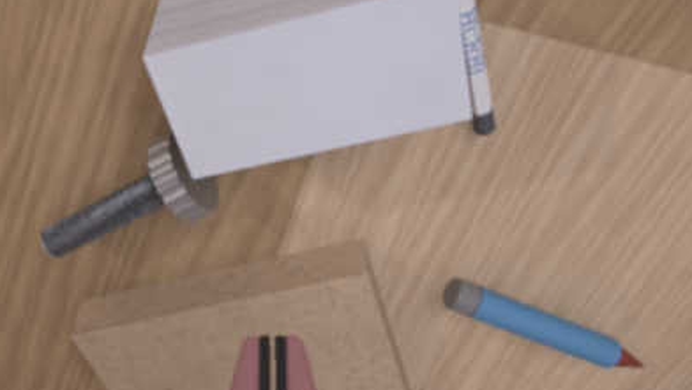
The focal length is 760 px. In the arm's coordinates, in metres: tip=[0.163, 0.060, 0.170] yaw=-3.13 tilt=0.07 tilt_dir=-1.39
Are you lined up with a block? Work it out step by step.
Block: at (311, 52)
Going straight down, the gripper lands at: (274, 57)
Offset right in the picture ≈ 0.012 m
Offset up in the picture ≈ 0.001 m
Picture right, in the arm's axes = (cos(yaw), sin(yaw)) = (cos(-3.13), sin(-3.13)) = (-1.000, -0.012)
Picture up, in the arm's axes = (-sin(yaw), cos(yaw)) = (0.012, -1.000)
Move = offset right × picture right + offset up × picture up = 0.012 × (-1.000, -0.012) + 0.001 × (0.012, -1.000) = (-0.012, -0.001) m
New position = tip + move = (0.163, 0.060) + (-0.012, -0.001) = (0.151, 0.059) m
Distance to move = √((-0.012)² + (-0.001)²) = 0.012 m
Lined up (within 0.02 m)? 0.012 < 0.02, so yes
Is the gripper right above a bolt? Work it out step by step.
Bolt: at (138, 200)
Going straight down, the gripper lands at: (274, 57)
Offset right in the picture ≈ -0.059 m
Offset up in the picture ≈ -0.082 m
Picture right, in the arm's axes = (cos(yaw), sin(yaw)) = (cos(-3.13), sin(-3.13)) = (-1.000, -0.012)
Picture up, in the arm's axes = (-sin(yaw), cos(yaw)) = (0.012, -1.000)
Move = offset right × picture right + offset up × picture up = -0.059 × (-1.000, -0.012) + (-0.082) × (0.012, -1.000) = (0.058, 0.083) m
New position = tip + move = (0.163, 0.060) + (0.058, 0.083) = (0.221, 0.143) m
Distance to move = √(0.058² + 0.083²) = 0.101 m
Lined up (within 0.02 m)? 0.101 ≥ 0.02, so no
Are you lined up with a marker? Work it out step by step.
Marker: at (535, 325)
Going straight down, the gripper lands at: (274, 57)
Offset right in the picture ≈ 0.126 m
Offset up in the picture ≈ -0.170 m
Picture right, in the arm's axes = (cos(yaw), sin(yaw)) = (cos(-3.13), sin(-3.13)) = (-1.000, -0.012)
Picture up, in the arm's axes = (-sin(yaw), cos(yaw)) = (0.012, -1.000)
Move = offset right × picture right + offset up × picture up = 0.126 × (-1.000, -0.012) + (-0.170) × (0.012, -1.000) = (-0.128, 0.168) m
New position = tip + move = (0.163, 0.060) + (-0.128, 0.168) = (0.035, 0.228) m
Distance to move = √((-0.128)² + 0.168²) = 0.211 m
Lined up (within 0.02 m)? 0.211 ≥ 0.02, so no
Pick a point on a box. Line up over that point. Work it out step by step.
Box: at (200, 336)
Going straight down, the gripper lands at: (274, 57)
Offset right in the picture ≈ -0.039 m
Offset up in the picture ≈ -0.165 m
Picture right, in the arm's axes = (cos(yaw), sin(yaw)) = (cos(-3.13), sin(-3.13)) = (-1.000, -0.012)
Picture up, in the arm's axes = (-sin(yaw), cos(yaw)) = (0.012, -1.000)
Move = offset right × picture right + offset up × picture up = -0.039 × (-1.000, -0.012) + (-0.165) × (0.012, -1.000) = (0.037, 0.165) m
New position = tip + move = (0.163, 0.060) + (0.037, 0.165) = (0.200, 0.225) m
Distance to move = √(0.037² + 0.165²) = 0.169 m
Already lined up (within 0.02 m)? 0.169 ≥ 0.02, so no
